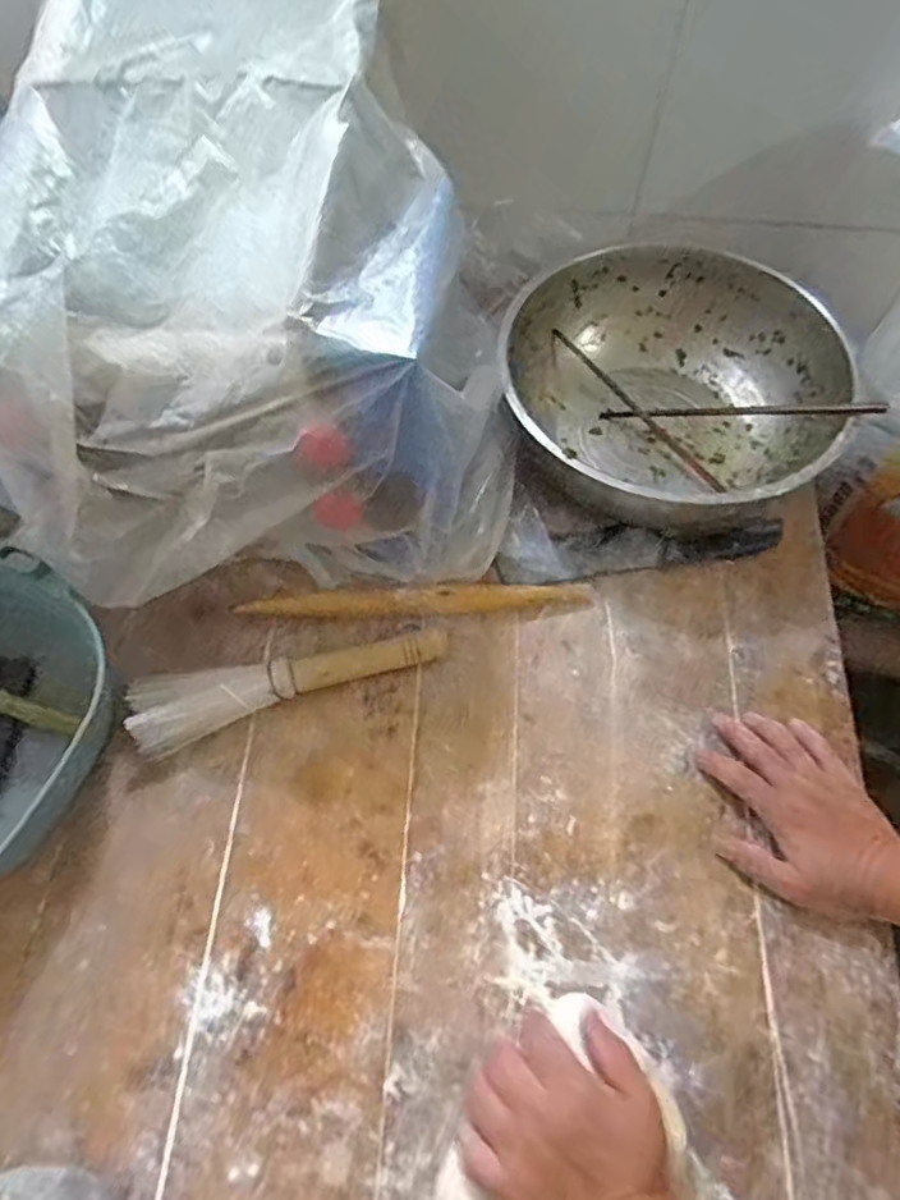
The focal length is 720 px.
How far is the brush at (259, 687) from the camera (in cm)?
57.4
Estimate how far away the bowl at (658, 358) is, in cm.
66.3
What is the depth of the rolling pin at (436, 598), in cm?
62.0
